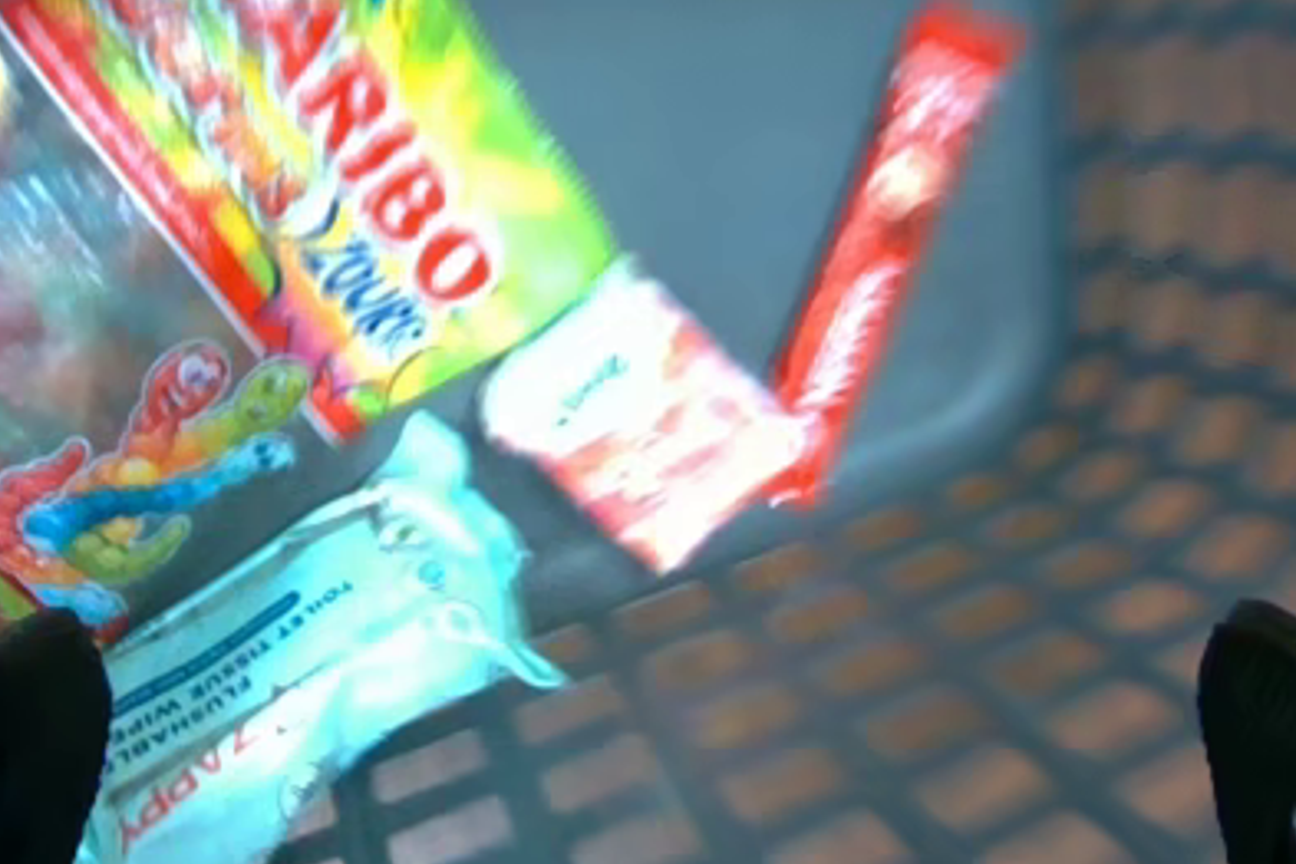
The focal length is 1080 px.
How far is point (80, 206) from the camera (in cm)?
22.2
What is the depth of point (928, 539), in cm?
30.8
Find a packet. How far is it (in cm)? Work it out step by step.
Location: (624, 400)
Edge pixels: (571, 493), (713, 346)
Apparent size = √((713 − 571)² + (493 − 346)²) = 204 px
True size ≈ 5.7 cm
Depth = focal length × true size ÷ apparent size = 1080 × 5.7 ÷ 204 = 30.2 cm
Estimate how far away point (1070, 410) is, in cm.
33.4
